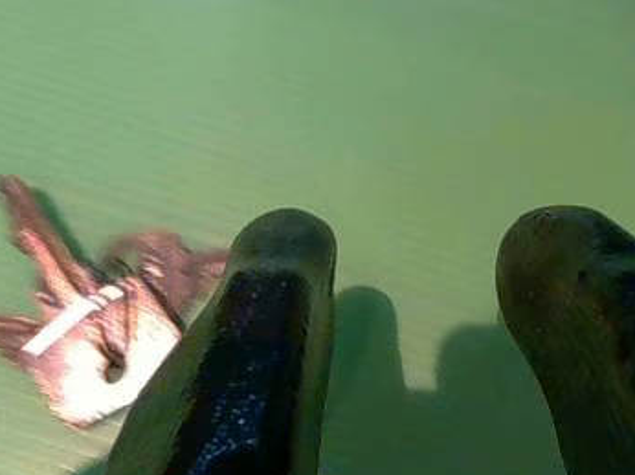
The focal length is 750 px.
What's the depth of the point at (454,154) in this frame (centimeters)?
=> Looks like 15.6 cm.
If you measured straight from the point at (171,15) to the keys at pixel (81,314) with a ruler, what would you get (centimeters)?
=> I'd say 7.2 cm.
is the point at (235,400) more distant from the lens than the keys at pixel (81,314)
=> no
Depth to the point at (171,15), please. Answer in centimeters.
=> It's roughly 17.0 cm from the lens.
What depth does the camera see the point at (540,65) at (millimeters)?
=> 167 mm or so.
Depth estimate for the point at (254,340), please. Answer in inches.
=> 2.7 in.
